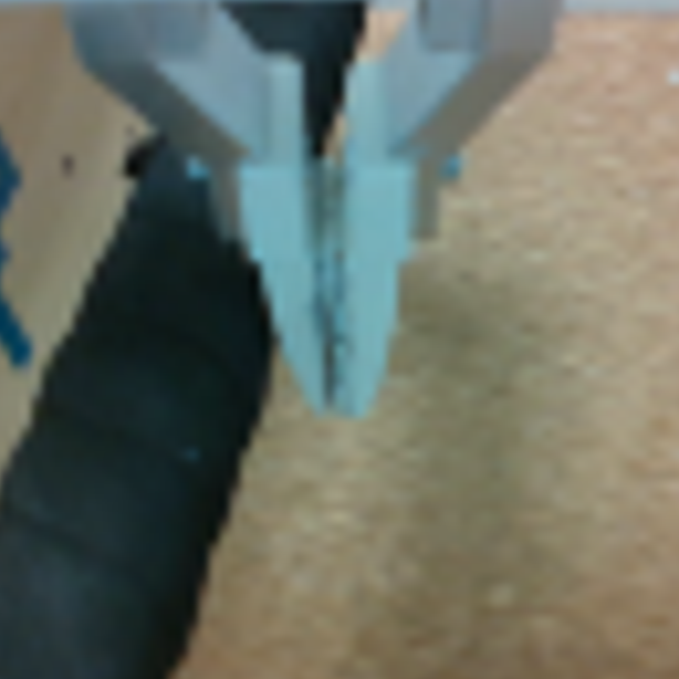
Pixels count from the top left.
**Question:** What depth does the camera see the surface at [548, 611] at in cm? Tell me briefly.
**Answer:** The surface at [548, 611] appears at a camera distance of 29 cm.

**Question:** What depth does the camera see the surface at [276, 412] at in cm? Tell me briefly.
**Answer:** The surface at [276, 412] appears at a camera distance of 35 cm.

**Question:** What depth does the camera see the surface at [391, 611] at in cm? Tell me briefly.
**Answer:** The surface at [391, 611] appears at a camera distance of 30 cm.

